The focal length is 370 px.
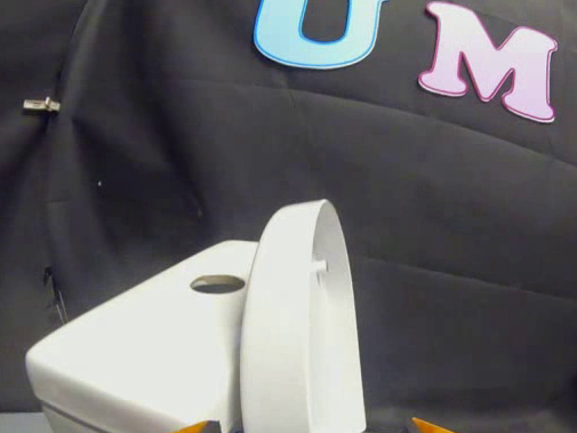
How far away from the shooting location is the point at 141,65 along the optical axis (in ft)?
2.684

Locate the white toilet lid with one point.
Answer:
(298, 366)

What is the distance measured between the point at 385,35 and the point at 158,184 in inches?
25.56

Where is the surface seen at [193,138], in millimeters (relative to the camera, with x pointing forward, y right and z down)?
(810, -212, -205)

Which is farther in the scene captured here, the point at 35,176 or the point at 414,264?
the point at 35,176

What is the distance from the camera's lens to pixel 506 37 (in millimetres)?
683

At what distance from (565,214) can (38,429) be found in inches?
59.41

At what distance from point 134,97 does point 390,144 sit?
61.7 cm

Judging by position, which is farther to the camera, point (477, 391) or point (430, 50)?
point (477, 391)

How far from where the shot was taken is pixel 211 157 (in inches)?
31.89

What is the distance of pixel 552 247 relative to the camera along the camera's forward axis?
2.333ft

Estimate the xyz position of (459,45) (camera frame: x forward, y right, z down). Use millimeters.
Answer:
(706, 368, -468)

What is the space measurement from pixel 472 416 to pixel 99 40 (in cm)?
158.0

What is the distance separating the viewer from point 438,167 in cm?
73.8

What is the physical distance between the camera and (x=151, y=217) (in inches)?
34.57

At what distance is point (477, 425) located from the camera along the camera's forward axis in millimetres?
790

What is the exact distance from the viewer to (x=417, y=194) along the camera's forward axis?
75.1 centimetres

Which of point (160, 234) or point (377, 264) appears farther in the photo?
point (160, 234)
